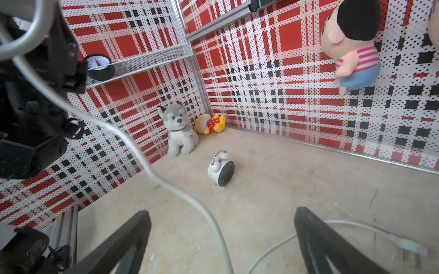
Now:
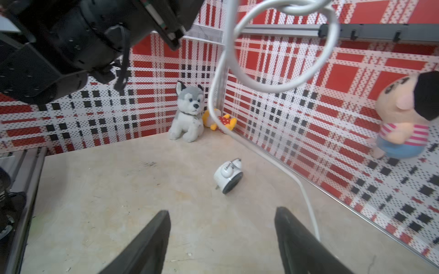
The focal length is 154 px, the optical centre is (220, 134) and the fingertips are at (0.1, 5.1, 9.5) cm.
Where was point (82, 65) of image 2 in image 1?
[47, 134]
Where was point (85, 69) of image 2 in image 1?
[55, 135]
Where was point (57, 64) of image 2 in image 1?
[28, 142]
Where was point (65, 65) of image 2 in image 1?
[36, 140]
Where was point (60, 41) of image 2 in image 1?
[21, 128]
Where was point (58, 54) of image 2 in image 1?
[28, 136]
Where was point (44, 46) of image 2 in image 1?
[14, 136]
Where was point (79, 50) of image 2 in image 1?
[36, 128]
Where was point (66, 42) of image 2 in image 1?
[24, 127]
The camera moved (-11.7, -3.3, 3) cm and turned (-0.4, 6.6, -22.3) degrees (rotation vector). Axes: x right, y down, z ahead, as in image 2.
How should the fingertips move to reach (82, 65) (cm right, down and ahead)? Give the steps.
In image 1: (47, 134)
Lens distortion: small
Corrected for the turn = (47, 134) rotated by (0.4, -6.6, 22.3) degrees = (17, 53)
Shift in x = 17 - 82 = -65 px
Pixels from centre = 17 - 220 = -203 px
Depth = (focal length · move right - pixels from centre · move ahead) / shift = (154 · (-11.7) - (-203) · 3) / (-65) = (-1801.8 - (-609)) / (-65) = -1192.8 / (-65) = 18.4 cm
Right of the camera ≈ -16.6 cm
Down from the camera ≈ -7.8 cm
From the fingertips = (right, down, depth) - fingertips = (-16.6, -7.8, 18.4) - (0.1, 5.1, 9.5) = (-16.7, -12.9, 8.9) cm
Between the fingers? no
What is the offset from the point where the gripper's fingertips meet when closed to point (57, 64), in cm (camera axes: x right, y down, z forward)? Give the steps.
In image 1: (28, 142)
Lens distortion: small
Corrected for the turn = (28, 142) rotated by (0.4, -6.6, 22.3) degrees = (-11, 52)
Shift in x = -11 - 57 = -68 px
Pixels from centre = -11 - 220 = -231 px
Depth = (focal length · move right - pixels from centre · move ahead) / shift = (154 · (-11.7) - (-231) · 3) / (-68) = (-1801.8 - (-693)) / (-68) = -1108.8 / (-68) = 16.3 cm
Right of the camera ≈ -17.5 cm
Down from the camera ≈ -7.0 cm
From the fingertips = (right, down, depth) - fingertips = (-17.5, -7.0, 16.3) - (0.1, 5.1, 9.5) = (-17.6, -12.1, 6.8) cm
Between the fingers? no
